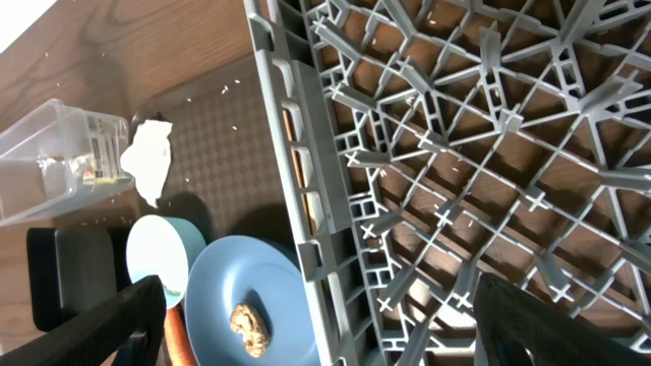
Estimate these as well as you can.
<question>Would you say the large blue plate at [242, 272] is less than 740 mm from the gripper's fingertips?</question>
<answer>yes</answer>
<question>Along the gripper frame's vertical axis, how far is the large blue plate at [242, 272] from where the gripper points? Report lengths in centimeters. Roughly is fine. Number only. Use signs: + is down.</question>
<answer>+19</answer>
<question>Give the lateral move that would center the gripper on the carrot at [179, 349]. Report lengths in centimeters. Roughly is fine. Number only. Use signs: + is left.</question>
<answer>+19</answer>
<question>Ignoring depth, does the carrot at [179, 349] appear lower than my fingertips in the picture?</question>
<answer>yes</answer>
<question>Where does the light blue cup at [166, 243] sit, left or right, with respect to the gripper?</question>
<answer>left</answer>
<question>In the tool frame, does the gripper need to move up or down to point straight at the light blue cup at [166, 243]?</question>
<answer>down</answer>
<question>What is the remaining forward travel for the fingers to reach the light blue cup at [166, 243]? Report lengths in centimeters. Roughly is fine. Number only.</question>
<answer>29</answer>
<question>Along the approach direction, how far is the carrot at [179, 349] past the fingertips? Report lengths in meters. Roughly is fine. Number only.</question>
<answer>0.23</answer>
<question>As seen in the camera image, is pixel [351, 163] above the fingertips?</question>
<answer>yes</answer>
